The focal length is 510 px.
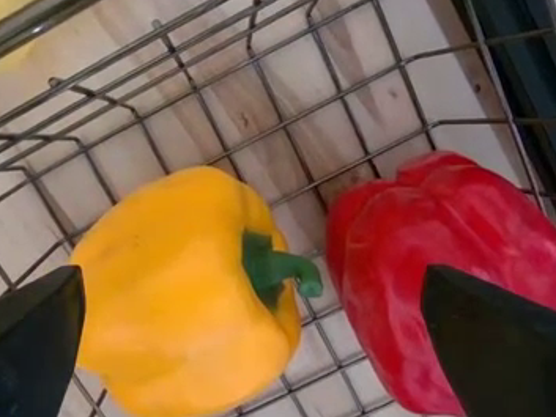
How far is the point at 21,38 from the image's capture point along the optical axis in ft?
0.236

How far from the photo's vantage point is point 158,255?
138 mm

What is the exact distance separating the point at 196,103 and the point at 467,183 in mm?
102

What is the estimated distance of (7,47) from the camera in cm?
7.2

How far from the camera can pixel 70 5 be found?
0.072 metres

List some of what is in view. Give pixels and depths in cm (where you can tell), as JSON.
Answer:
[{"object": "black wire basket", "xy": [216, 90]}, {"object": "lobed red pepper", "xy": [446, 216], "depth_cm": 16.1}, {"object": "smooth yellow pepper", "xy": [175, 287], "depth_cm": 13.5}]

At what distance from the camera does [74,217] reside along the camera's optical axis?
203mm

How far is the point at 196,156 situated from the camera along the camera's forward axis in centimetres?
20.6

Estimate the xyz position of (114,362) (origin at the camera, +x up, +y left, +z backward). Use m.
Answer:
(-0.044, 0.046, -0.140)

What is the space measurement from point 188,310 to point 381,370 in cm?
7.5

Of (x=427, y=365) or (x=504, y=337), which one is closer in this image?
(x=504, y=337)

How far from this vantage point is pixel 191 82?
19.8 centimetres

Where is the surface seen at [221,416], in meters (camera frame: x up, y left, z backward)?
(-0.097, 0.027, -0.238)

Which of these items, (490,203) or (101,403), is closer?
(490,203)

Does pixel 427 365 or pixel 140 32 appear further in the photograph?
pixel 140 32

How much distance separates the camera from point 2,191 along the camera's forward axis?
0.195m

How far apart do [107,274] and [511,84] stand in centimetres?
17.4

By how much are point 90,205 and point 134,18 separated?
0.076m
